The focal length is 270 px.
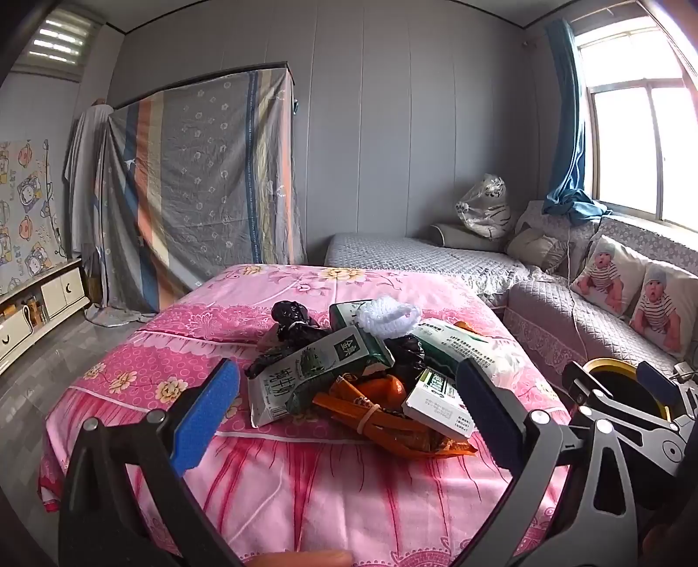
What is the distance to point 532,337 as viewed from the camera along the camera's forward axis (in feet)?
3.200

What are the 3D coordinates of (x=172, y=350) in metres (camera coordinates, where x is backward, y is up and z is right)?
(-0.351, -0.107, -0.281)

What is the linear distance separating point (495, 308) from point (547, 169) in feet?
5.810

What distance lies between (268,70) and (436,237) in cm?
167.8

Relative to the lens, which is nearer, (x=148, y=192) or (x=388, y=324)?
(x=388, y=324)

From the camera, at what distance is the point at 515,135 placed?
1854 millimetres

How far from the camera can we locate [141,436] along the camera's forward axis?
4.9 centimetres

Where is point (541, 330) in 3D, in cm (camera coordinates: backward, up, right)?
(-92.6, -20.4, 82.8)

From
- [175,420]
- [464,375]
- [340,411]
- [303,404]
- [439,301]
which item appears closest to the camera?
[175,420]

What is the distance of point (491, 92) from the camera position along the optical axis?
5.621ft

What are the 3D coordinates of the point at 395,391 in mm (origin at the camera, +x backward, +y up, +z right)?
(-251, -108, 47)

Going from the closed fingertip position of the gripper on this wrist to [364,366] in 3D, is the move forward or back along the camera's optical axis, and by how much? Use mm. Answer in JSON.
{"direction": "forward", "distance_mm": 131}

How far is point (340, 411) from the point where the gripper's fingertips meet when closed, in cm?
13.7

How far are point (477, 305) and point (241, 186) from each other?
55.78 inches

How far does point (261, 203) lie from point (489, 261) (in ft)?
4.751

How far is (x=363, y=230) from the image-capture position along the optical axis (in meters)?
2.103

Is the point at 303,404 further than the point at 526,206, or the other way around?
the point at 526,206

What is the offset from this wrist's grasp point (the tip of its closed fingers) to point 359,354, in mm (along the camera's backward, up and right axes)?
(-138, -38, 11)

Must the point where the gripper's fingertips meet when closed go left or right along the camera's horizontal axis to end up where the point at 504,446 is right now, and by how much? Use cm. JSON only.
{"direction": "right", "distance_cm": 4.9}

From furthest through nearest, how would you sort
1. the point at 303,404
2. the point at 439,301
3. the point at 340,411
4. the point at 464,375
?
1. the point at 439,301
2. the point at 303,404
3. the point at 340,411
4. the point at 464,375

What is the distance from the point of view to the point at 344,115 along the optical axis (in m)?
1.781

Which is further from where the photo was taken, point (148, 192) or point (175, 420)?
point (148, 192)

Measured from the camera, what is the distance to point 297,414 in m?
0.269

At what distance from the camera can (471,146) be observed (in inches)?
74.59

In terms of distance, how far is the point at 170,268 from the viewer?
1511 millimetres

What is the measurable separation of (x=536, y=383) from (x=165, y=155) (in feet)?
6.637

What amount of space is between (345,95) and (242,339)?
204.5 cm
